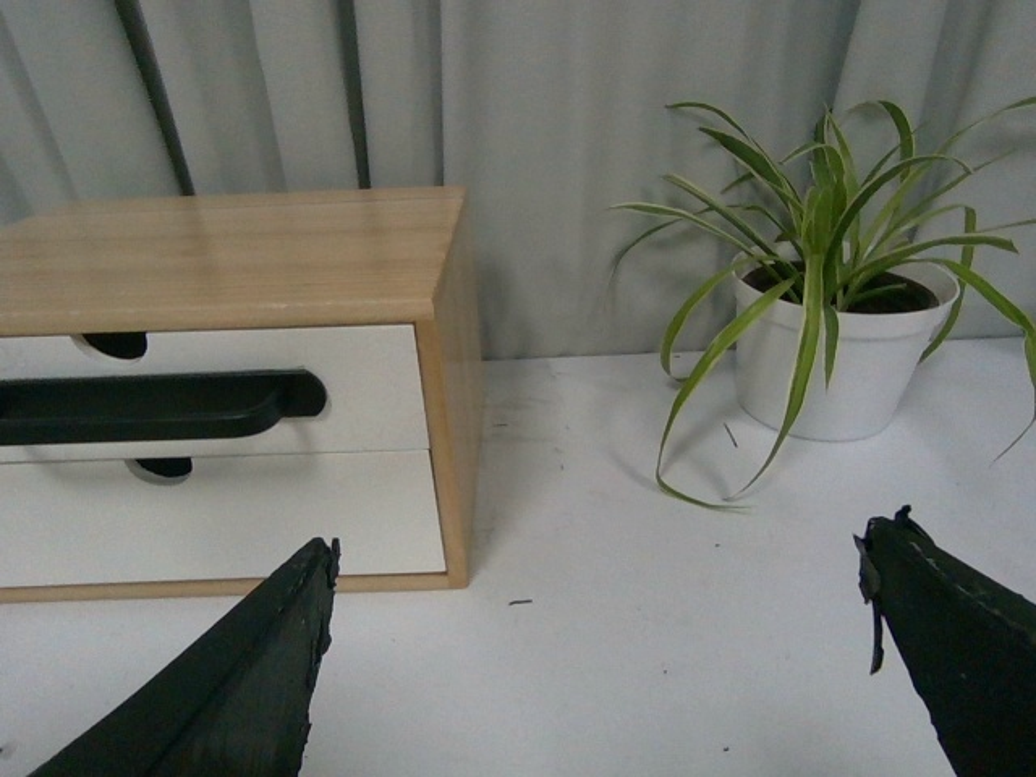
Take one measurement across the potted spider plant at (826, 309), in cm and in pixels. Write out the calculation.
Actual size: about 29.0 cm
Edge pixels: (823, 115), (828, 439)
Size in pixels = sqrt((828 - 823)^2 + (439 - 115)^2) = 324 px
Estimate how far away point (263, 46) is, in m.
0.494
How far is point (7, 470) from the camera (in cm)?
37.5
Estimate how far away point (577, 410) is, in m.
0.622
